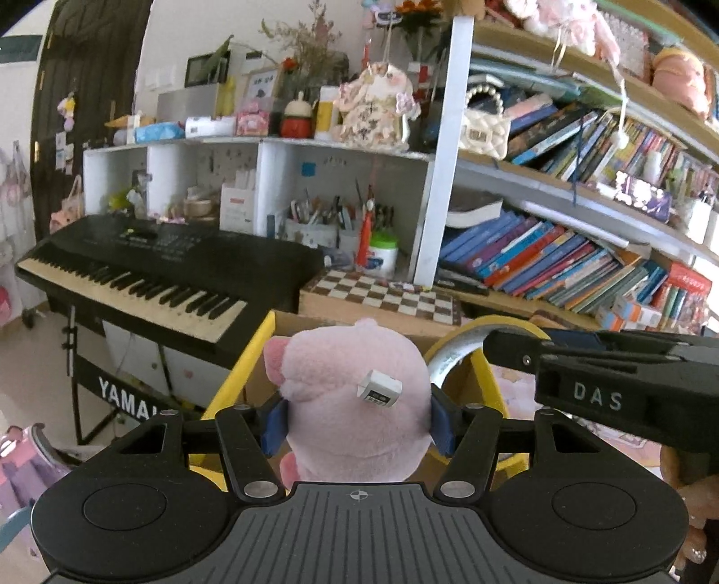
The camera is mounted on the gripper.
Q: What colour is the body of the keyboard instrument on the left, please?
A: The body of the keyboard instrument is black.
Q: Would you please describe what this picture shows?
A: A black gripper is at a pink plush object in front of a yellow-edged box, in a room with a Yamaha keyboard, a checkered box and shelves full of books.
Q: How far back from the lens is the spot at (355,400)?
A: around 114 millimeters
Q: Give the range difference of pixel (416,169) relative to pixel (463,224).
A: around 184 millimeters
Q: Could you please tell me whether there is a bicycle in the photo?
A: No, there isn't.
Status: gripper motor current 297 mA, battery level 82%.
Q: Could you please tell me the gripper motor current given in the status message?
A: 297 mA
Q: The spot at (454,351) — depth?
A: around 177 millimeters
